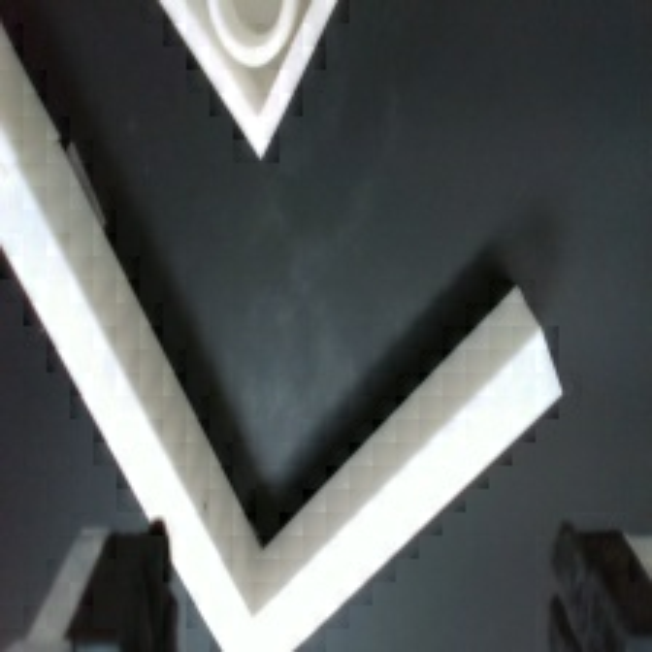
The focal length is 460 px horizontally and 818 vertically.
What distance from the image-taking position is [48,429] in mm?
235

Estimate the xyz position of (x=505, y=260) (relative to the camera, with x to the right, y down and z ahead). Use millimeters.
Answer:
(80, -16, 211)

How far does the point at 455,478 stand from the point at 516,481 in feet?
0.162

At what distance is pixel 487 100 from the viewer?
0.197m

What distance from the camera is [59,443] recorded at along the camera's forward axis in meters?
0.237

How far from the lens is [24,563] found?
0.829 ft

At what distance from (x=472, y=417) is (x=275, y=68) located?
0.380 ft

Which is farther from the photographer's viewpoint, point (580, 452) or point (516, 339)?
point (580, 452)

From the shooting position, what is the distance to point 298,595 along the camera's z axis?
0.221m

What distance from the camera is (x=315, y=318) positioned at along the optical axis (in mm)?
219

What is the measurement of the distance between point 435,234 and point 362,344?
0.045m

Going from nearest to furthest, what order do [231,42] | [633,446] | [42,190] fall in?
[231,42] < [42,190] < [633,446]

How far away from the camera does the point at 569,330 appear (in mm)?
217

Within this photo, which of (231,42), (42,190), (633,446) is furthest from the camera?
(633,446)

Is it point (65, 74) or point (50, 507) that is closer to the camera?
point (65, 74)

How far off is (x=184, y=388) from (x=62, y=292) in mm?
59

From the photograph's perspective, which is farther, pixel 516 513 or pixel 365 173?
pixel 516 513

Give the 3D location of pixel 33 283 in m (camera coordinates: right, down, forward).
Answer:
(-0.123, -0.009, 0.192)

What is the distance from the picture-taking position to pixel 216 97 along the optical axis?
200 millimetres

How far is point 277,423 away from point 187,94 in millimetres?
96

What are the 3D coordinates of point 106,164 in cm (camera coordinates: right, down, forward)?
(-10.0, -3.9, 20.6)

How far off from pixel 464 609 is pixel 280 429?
116 mm

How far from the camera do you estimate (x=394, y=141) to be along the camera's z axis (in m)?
0.201
